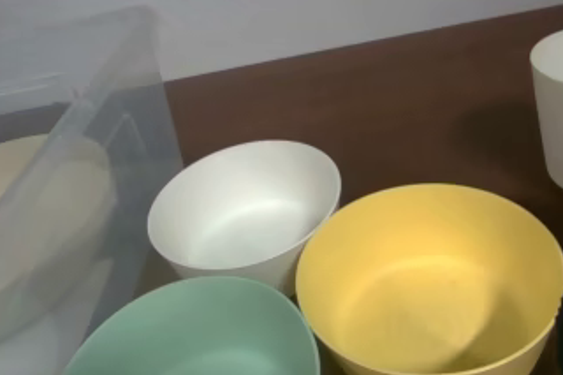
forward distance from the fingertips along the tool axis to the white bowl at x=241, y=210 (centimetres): 26.8
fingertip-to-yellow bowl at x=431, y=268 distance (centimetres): 24.8
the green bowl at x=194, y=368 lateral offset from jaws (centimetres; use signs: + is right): -3.2
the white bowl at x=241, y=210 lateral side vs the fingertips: left
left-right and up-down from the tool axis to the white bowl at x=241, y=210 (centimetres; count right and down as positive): (-1.0, +15.4)
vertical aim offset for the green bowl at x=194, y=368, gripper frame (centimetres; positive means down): +17.0
